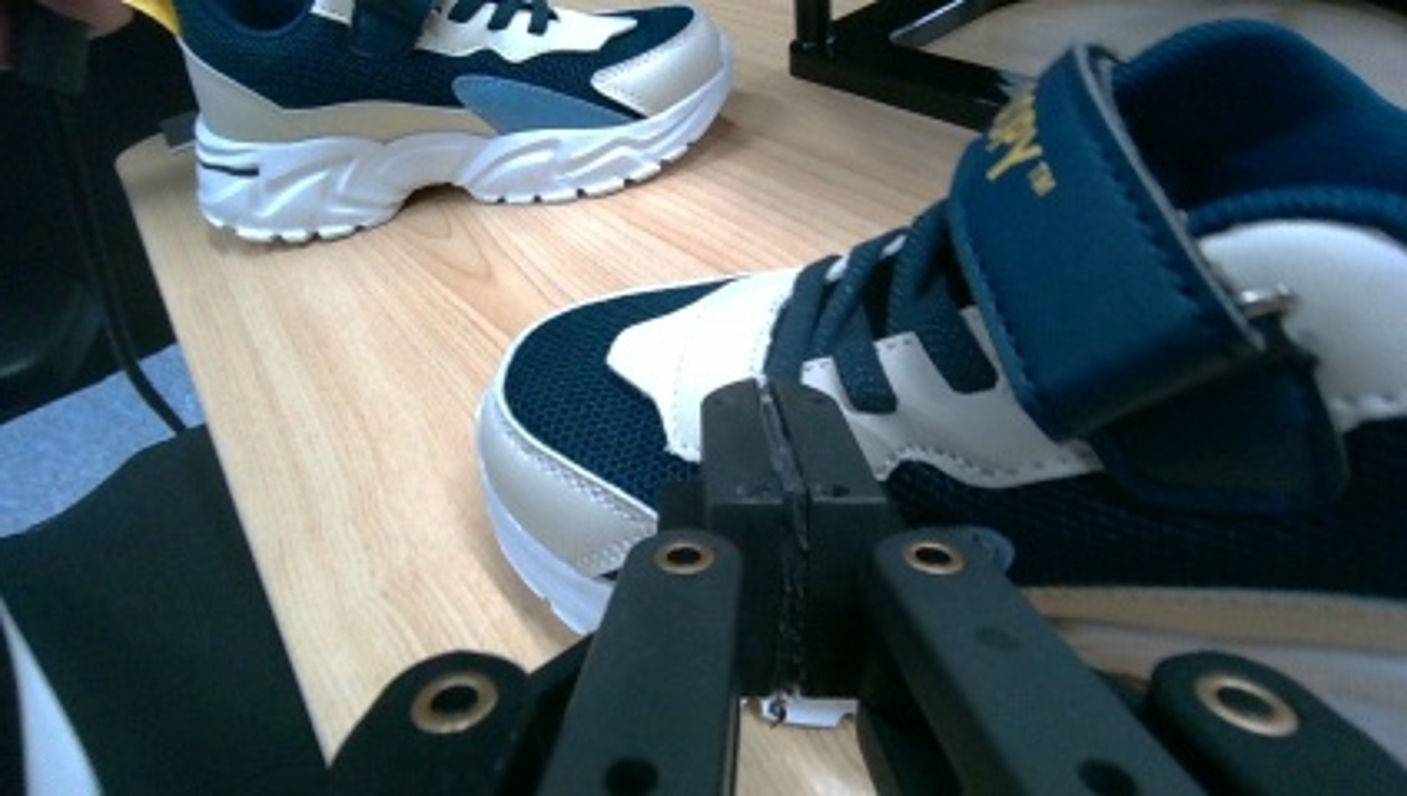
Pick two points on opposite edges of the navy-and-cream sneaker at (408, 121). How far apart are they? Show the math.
Real size ≈ 19.4 cm
Opposite edges: (200, 121), (708, 121)
Size in pixels = 708 − 200 = 508 px
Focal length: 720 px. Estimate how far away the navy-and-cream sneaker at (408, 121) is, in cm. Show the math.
Depth = focal length × real size / size in pixels = 720 × 19.4 / 508 = 27.5 cm
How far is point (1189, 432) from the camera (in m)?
0.097
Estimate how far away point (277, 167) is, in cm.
27.4
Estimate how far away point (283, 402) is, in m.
0.224
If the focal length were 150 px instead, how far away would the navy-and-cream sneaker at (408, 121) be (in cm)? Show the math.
Depth = focal length × real size / size in pixels = 150 × 19.4 / 508 = 5.7 cm
